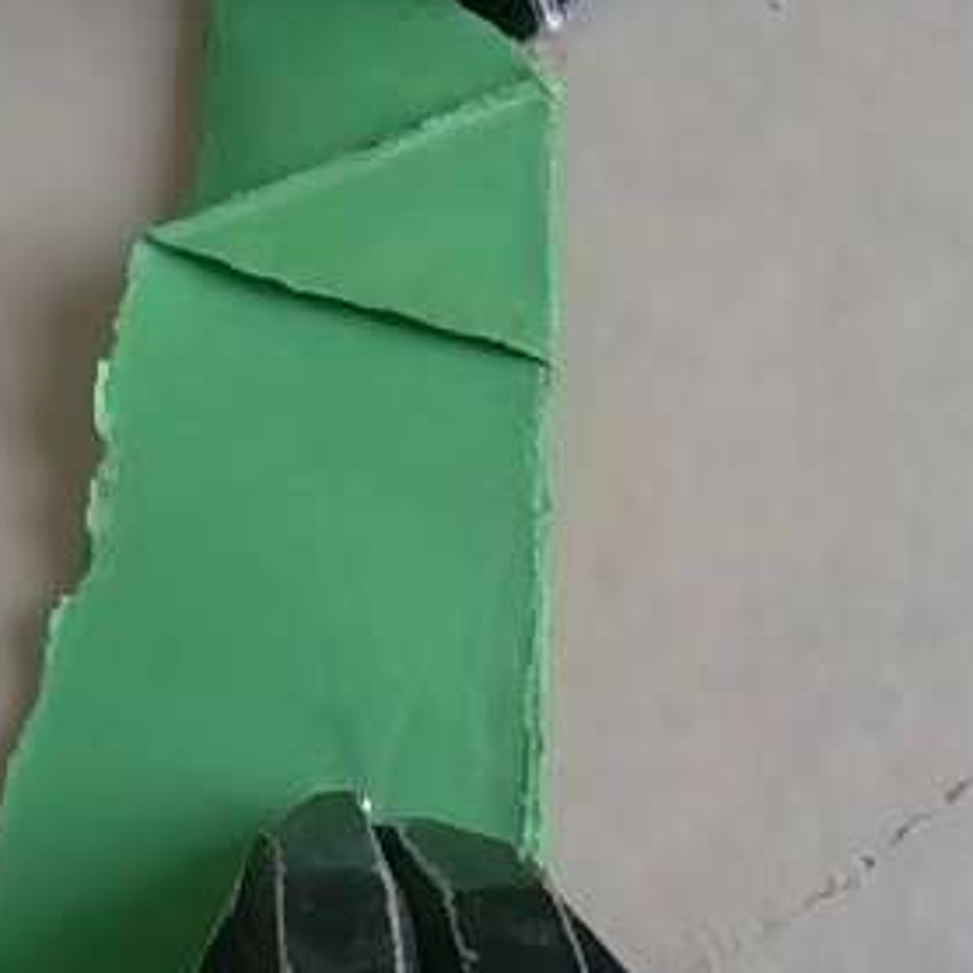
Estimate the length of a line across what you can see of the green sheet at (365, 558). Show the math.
True span: about 3.9 cm
Opposite edges: (93, 494), (543, 600)
Span in pixels = sqrt((543 - 93)^2 + (600 - 494)^2) = 462 px
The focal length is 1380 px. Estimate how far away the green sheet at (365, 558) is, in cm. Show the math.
Distance from the camera = focal length * true span / span in pixels = 1380 * 3.9 / 462 = 11.6 cm
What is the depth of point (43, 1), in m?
0.136
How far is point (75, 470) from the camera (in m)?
0.117
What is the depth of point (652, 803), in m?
0.111
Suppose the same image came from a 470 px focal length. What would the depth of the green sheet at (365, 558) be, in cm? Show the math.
Distance from the camera = focal length * true span / span in pixels = 470 * 3.9 / 462 = 4.0 cm
